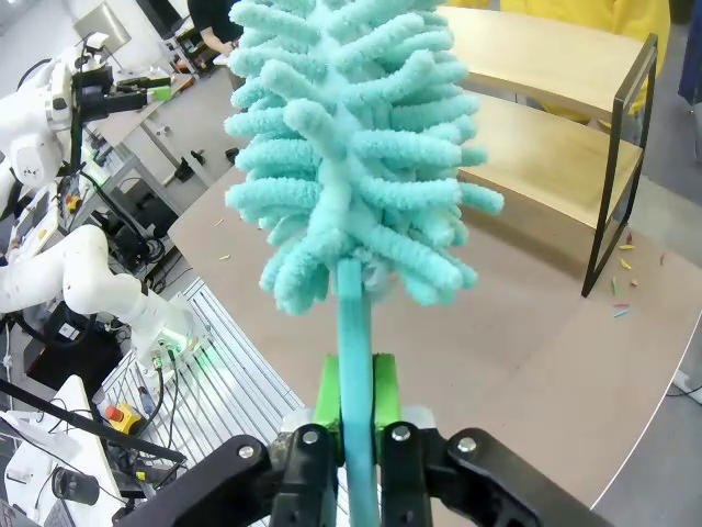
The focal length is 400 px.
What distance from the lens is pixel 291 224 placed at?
0.109m

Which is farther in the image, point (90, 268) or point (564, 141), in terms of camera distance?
point (90, 268)

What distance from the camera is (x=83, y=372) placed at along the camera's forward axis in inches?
79.83

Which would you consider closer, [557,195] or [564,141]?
[557,195]

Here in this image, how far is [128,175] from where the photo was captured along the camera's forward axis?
6.726ft

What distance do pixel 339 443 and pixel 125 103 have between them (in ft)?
2.026

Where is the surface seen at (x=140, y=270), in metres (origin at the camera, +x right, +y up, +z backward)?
(-1.385, 0.008, -2.366)

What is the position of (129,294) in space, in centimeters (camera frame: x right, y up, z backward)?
(-53.4, -5.5, -85.6)

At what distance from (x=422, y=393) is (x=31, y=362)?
238.6cm

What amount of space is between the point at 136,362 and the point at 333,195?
3.888ft

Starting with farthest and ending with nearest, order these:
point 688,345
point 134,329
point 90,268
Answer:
point 134,329
point 90,268
point 688,345

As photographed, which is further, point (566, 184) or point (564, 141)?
point (564, 141)

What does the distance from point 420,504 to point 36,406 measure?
619mm

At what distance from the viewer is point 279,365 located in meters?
0.698

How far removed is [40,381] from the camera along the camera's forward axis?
182.3cm

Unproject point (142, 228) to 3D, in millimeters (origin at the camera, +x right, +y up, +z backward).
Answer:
(-1329, 273, -2274)

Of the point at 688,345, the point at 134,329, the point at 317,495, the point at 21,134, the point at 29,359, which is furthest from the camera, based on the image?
the point at 29,359

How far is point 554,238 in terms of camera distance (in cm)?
62.7

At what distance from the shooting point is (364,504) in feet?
0.351

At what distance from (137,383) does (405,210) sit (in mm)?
1154

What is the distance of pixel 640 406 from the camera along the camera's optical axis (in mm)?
430

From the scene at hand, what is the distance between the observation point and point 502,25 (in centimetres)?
45.2

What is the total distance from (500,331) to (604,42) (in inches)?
17.54
